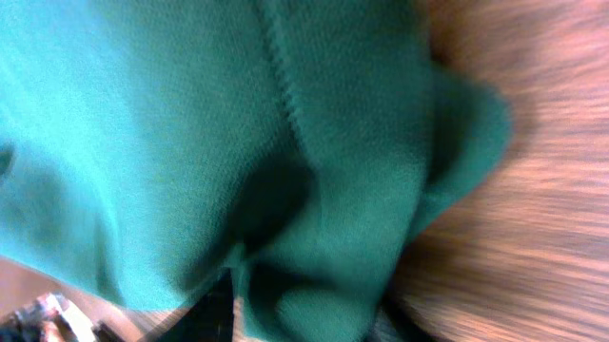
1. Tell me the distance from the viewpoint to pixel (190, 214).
77 mm
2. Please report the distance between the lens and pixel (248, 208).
76 mm
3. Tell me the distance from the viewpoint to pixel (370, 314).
75 mm
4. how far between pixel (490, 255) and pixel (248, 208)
57 mm
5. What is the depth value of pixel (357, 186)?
65 mm
